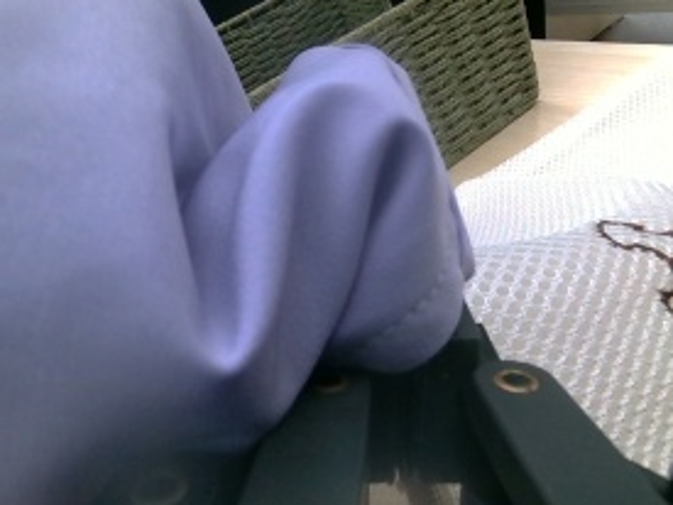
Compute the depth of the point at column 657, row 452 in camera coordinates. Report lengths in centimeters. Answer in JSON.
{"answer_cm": 14.4}
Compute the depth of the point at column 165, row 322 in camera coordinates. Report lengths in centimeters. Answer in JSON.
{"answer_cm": 6.0}
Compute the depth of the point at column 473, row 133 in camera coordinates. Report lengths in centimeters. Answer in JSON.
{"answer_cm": 39.2}
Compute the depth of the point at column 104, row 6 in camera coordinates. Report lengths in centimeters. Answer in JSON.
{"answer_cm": 6.8}
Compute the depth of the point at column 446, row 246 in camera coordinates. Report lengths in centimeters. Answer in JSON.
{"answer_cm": 7.6}
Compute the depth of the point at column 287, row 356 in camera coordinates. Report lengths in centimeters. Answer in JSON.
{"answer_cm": 6.7}
